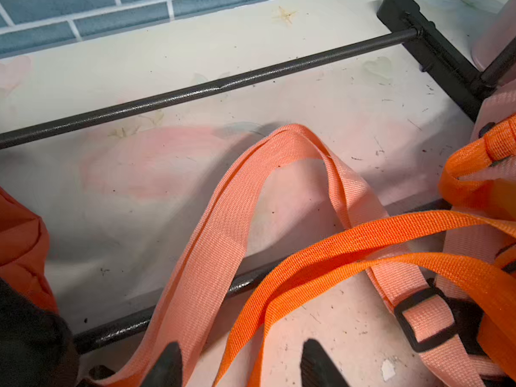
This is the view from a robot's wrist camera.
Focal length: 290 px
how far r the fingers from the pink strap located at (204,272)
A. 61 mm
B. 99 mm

B. 99 mm

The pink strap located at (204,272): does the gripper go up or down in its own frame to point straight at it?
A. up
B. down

B. down

